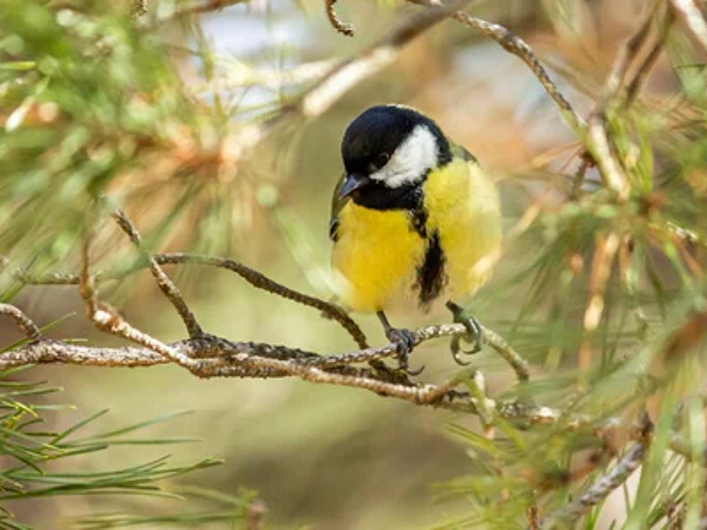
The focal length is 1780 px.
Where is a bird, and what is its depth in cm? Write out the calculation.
Position in the image: (412, 221)
Opposite edges: (387, 105), (419, 370)
Span in the image = sqrt((419 - 387)**2 + (370 - 105)**2) = 267 px
Physical span ~ 9.0 cm
Depth = focal length * physical span / span in the image = 1780 * 9.0 / 267 = 60.0 cm
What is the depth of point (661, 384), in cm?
38.5
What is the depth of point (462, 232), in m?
0.591
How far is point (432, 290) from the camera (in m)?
0.609
